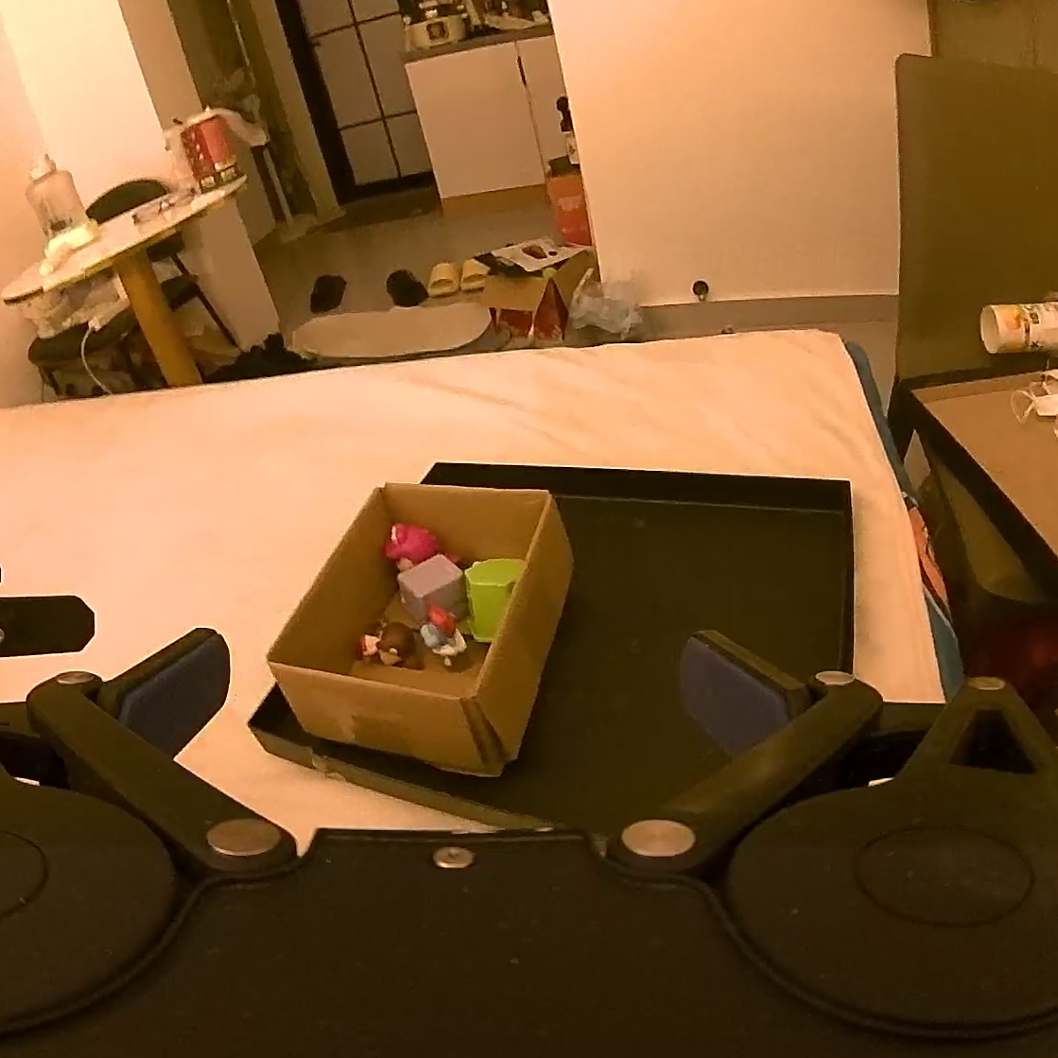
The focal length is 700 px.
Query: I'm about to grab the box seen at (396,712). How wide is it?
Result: 185mm.
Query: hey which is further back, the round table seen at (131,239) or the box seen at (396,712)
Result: The round table.
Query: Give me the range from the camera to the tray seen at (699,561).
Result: 575mm.
